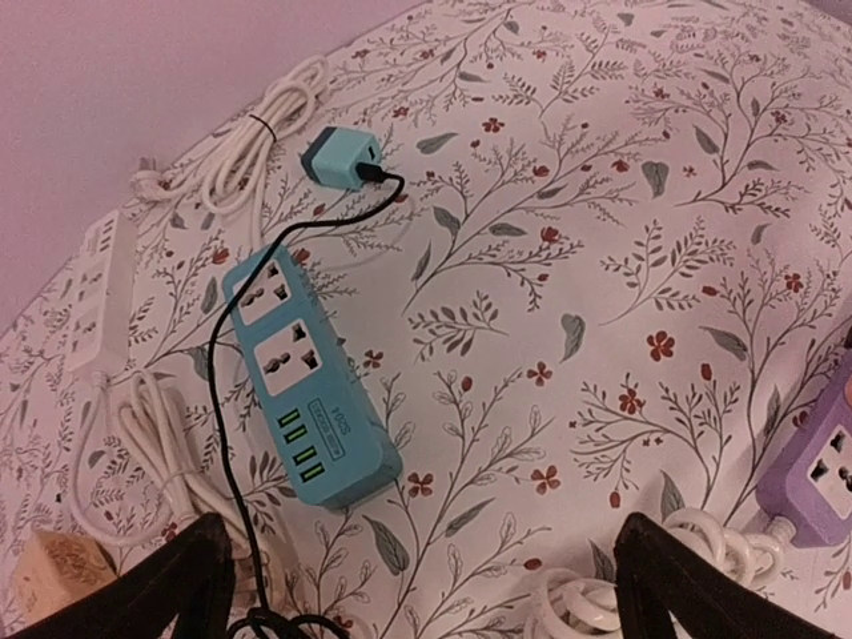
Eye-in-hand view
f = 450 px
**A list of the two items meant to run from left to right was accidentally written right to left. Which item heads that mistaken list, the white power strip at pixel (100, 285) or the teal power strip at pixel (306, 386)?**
The teal power strip.

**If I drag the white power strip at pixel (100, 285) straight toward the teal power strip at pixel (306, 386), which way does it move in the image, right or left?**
Right.

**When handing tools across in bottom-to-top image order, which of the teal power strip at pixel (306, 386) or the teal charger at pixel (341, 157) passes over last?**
The teal charger.

